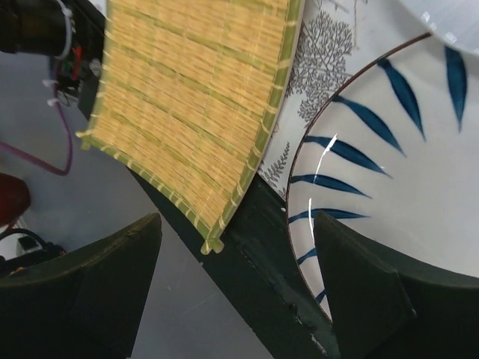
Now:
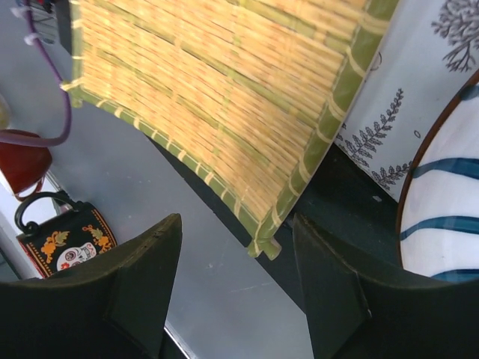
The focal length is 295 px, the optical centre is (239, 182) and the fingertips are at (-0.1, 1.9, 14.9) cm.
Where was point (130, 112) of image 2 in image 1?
[126, 155]
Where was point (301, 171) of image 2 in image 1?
[238, 190]
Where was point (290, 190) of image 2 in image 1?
[231, 202]
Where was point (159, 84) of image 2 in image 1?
[152, 136]
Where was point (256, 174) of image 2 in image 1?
[211, 195]
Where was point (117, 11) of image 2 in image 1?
[132, 90]
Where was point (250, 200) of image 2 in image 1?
[206, 214]
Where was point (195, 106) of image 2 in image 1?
[175, 151]
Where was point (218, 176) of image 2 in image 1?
[185, 200]
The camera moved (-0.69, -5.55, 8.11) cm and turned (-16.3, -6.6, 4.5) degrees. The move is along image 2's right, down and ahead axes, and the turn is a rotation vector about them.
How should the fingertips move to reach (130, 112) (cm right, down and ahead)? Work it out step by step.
Match in image 1: (126, 155)
Lens distortion: small
With the camera's turn undone = (126, 155) rotated by (16.3, 6.6, -4.5) degrees = (153, 77)
Shift in y = 77 - 112 = -35 px
Pixels from centre = 77 - 182 = -105 px
Depth = (focal length * move down - pixels from centre * move ahead) / shift = (295 * (-5.55) - (-105) * 8.11) / (-35) = (-1637.25 - (-851.55)) / (-35) = -785.7 / (-35) = 22.4 cm
Right of the camera = (x - centre x) * depth / focal length = (130 - 239) * 22.4 / 295 = -8.3 cm
Down from the camera = (y - centre y) * depth / focal length = (112 - 182) * 22.4 / 295 = -5.3 cm
From the fingertips = (right, down, depth) - fingertips = (-8.3, -5.3, 22.4) - (-0.1, 1.9, 14.9) = (-8.2, -7.2, 7.5) cm
Is that point where the fingertips would close? no
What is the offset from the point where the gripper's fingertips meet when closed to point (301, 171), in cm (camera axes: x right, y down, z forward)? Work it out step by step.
Match in image 1: (238, 190)
Lens distortion: small
With the camera's turn undone = (238, 190) rotated by (16.3, 6.6, -4.5) degrees = (270, 103)
Shift in y = 103 - 171 = -68 px
Pixels from centre = 103 - 182 = -79 px
Depth = (focal length * move down - pixels from centre * move ahead) / shift = (295 * (-5.55) - (-79) * 8.11) / (-68) = (-1637.25 - (-640.69)) / (-68) = -996.56 / (-68) = 14.7 cm
Right of the camera = (x - centre x) * depth / focal length = (301 - 239) * 14.7 / 295 = 3.1 cm
Down from the camera = (y - centre y) * depth / focal length = (171 - 182) * 14.7 / 295 = -0.5 cm
From the fingertips = (right, down, depth) - fingertips = (3.1, -0.5, 14.7) - (-0.1, 1.9, 14.9) = (3.2, -2.4, -0.2) cm
Is that point where the fingertips would close? no
